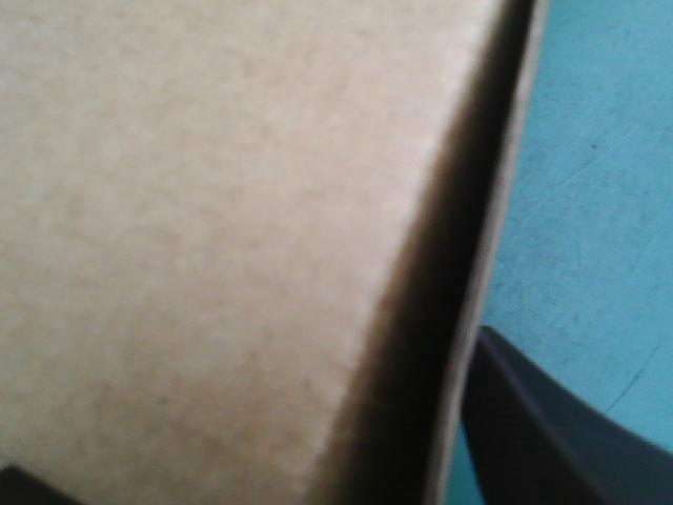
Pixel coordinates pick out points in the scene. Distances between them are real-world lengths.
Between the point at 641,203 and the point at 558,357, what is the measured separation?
0.263 feet

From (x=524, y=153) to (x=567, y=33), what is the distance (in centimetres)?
7.4

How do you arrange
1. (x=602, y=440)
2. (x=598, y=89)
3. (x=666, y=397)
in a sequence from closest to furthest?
(x=602, y=440), (x=666, y=397), (x=598, y=89)

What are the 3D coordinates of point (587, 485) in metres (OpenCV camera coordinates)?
(0.030, 0.030, 0.062)

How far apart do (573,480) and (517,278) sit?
0.173 metres

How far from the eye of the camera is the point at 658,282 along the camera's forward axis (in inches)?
8.65

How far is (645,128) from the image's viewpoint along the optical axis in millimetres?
246

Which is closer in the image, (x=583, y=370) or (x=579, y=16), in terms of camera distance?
(x=583, y=370)

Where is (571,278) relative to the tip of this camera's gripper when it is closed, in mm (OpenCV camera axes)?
(101, -10, 104)

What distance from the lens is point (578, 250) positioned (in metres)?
0.230

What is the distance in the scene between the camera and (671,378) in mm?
206

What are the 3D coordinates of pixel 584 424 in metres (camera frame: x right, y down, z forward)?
(0.038, 0.030, 0.079)

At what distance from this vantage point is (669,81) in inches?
9.95

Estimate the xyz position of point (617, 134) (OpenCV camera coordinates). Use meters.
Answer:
(0.133, -0.044, 0.247)

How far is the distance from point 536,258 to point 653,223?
0.052 m

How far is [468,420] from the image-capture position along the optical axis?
10.1 cm

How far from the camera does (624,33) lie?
0.267 meters

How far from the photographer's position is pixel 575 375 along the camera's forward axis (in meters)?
0.211

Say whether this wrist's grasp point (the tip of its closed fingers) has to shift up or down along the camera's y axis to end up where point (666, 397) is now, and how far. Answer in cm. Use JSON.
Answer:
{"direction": "down", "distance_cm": 3.4}

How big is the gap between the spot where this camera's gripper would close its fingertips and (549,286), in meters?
0.138

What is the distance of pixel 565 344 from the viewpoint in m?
0.216

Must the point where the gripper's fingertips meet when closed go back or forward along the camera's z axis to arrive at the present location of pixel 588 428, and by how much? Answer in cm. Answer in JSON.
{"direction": "back", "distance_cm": 4.4}

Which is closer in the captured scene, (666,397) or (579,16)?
(666,397)

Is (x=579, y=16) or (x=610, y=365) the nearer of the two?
(x=610, y=365)

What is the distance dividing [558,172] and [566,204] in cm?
1.7

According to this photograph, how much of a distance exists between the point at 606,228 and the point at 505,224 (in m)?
0.042

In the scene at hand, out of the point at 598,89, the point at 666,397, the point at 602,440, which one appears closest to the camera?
the point at 602,440
